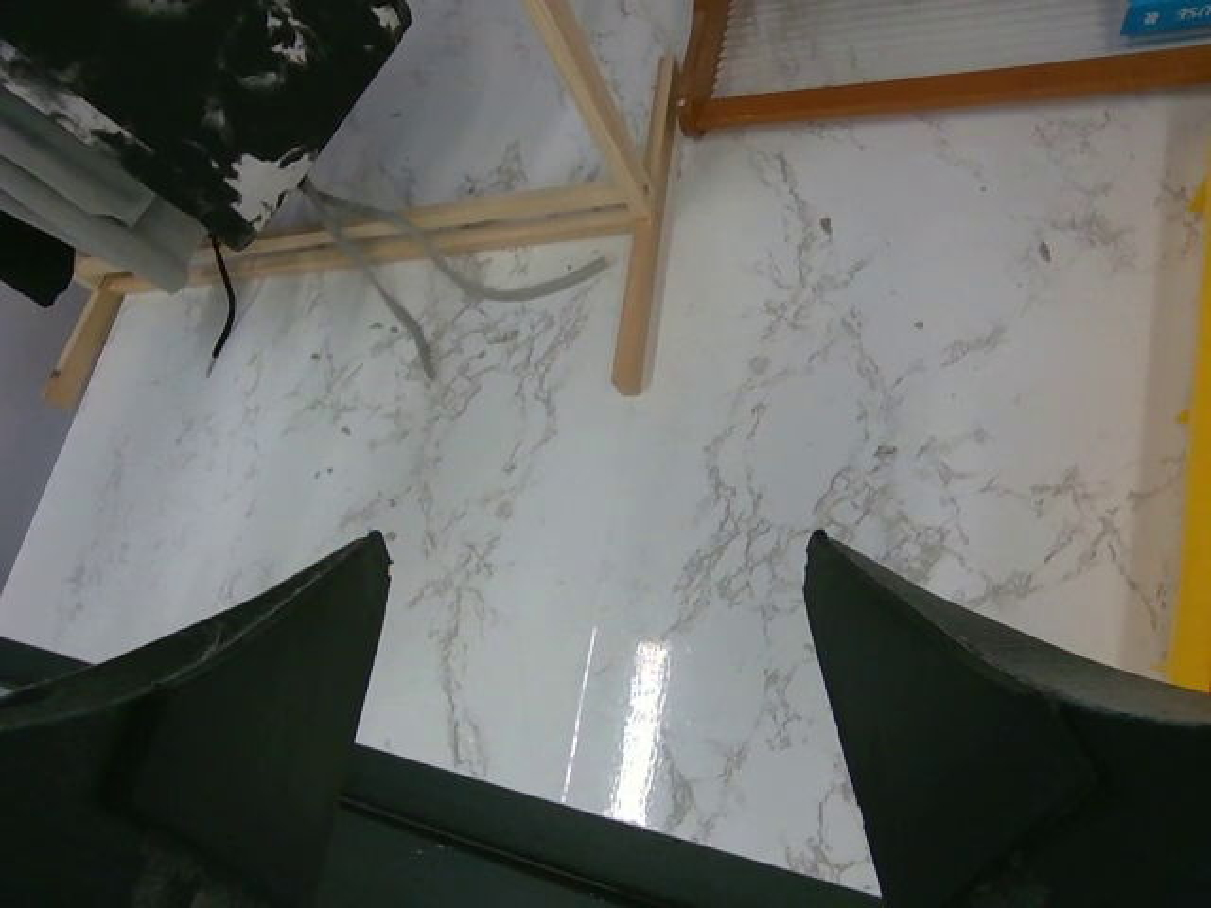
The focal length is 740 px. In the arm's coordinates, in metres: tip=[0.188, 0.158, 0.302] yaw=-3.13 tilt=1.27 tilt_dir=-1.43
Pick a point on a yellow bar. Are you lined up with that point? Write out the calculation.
Yellow bar: at (1193, 628)
Spot straight below the gripper: (805, 676)
Error right in the picture ≈ 0.177 m
Error up in the picture ≈ 0.012 m
Picture right, in the arm's axes = (cos(yaw), sin(yaw)) = (cos(-3.13), sin(-3.13)) = (-1.000, -0.012)
Picture up, in the arm's axes = (-sin(yaw), cos(yaw)) = (0.012, -1.000)
Move = error right × picture right + error up × picture up = 0.177 × (-1.000, -0.012) + 0.012 × (0.012, -1.000) = (-0.177, -0.014) m
Goal = tip + move = (0.188, 0.158) + (-0.177, -0.014) = (0.011, 0.144) m
Distance to move = √((-0.177)² + (-0.014)²) = 0.178 m
Lined up (within 0.02 m)? 0.178 ≥ 0.02, so no
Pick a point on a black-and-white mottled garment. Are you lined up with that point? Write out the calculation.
Black-and-white mottled garment: at (216, 99)
Spot straight below the gripper: (805, 676)
Error right in the picture ≈ -0.264 m
Error up in the picture ≈ 0.310 m
Picture right, in the arm's axes = (cos(yaw), sin(yaw)) = (cos(-3.13), sin(-3.13)) = (-1.000, -0.012)
Picture up, in the arm's axes = (-sin(yaw), cos(yaw)) = (0.012, -1.000)
Move = error right × picture right + error up × picture up = -0.264 × (-1.000, -0.012) + 0.310 × (0.012, -1.000) = (0.268, -0.307) m
Goal = tip + move = (0.188, 0.158) + (0.268, -0.307) = (0.456, -0.149) m
Distance to move = √(0.268² + (-0.307)²) = 0.408 m
Lined up (within 0.02 m)? 0.408 ≥ 0.02, so no
